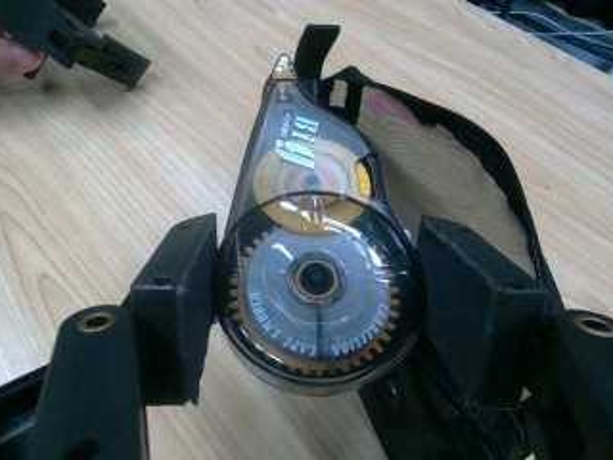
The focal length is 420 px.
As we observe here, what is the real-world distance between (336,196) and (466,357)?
4.2 cm

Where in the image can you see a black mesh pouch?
(445,163)

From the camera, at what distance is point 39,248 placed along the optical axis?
20.7 cm

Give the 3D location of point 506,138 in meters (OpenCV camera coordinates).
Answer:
(0.149, -0.068, 0.323)

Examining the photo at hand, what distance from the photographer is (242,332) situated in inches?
3.49

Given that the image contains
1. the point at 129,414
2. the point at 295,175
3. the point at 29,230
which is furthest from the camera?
the point at 29,230

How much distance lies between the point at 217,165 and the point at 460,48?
0.268 m

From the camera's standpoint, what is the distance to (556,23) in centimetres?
176.3

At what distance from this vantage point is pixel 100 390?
0.172ft

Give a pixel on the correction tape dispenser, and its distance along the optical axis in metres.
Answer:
(315, 278), 0.090 metres

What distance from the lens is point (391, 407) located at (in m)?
0.177

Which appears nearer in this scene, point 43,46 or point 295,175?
point 295,175

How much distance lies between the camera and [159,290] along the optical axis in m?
0.069

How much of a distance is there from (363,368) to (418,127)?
0.540ft

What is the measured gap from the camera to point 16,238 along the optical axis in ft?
0.681

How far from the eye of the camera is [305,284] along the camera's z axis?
0.296 ft

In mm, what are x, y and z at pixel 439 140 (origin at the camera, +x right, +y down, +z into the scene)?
(66, -45, 214)

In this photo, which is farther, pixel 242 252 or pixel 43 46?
pixel 43 46

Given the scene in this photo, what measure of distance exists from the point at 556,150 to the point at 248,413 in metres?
0.291
